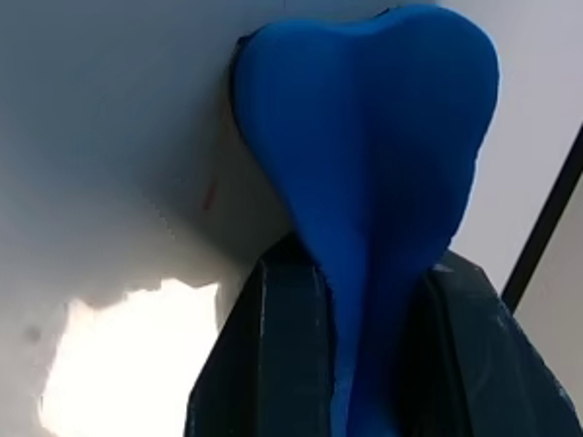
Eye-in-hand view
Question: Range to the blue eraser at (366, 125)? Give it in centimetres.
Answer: 10.3 cm

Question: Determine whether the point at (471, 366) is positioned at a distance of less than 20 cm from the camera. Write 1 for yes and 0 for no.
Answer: 1

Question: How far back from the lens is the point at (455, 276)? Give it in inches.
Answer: 4.2 in

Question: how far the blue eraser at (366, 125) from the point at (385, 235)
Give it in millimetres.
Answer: 16 mm

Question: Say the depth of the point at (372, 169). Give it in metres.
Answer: 0.105 m

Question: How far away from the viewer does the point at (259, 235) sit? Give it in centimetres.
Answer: 14.3 cm

